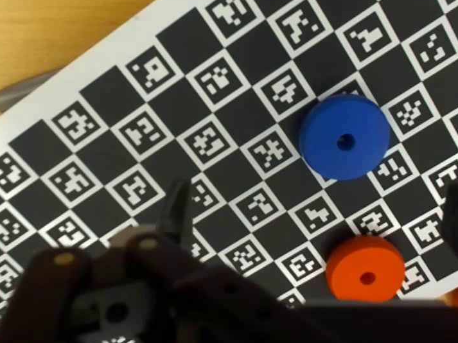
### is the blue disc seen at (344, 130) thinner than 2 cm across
No

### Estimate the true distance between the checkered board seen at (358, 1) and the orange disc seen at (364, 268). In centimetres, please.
12.2

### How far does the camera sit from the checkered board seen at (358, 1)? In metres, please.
0.187

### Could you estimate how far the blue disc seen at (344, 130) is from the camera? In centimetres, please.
19.6

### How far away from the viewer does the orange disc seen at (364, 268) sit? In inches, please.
8.8

